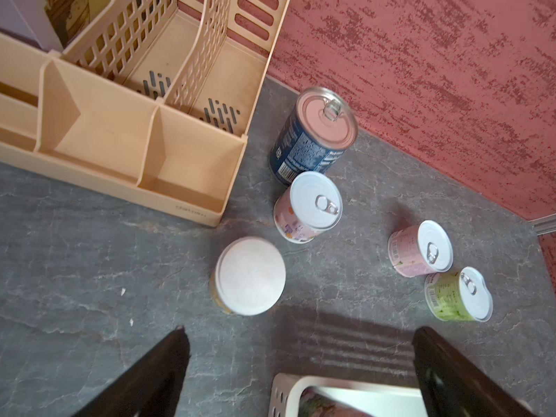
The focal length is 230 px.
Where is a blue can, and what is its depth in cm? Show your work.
Pixel: (318, 133)
Edge pixels: (284, 125), (341, 155)
Apparent size = √((341 − 284)² + (155 − 125)²) = 64 px
Actual size ≈ 7.8 cm
Depth = focal length × actual size ÷ apparent size = 230 × 7.8 ÷ 64 = 28.0 cm
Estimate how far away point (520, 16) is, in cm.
32.1
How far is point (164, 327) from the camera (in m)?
0.24
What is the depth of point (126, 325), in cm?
22.4
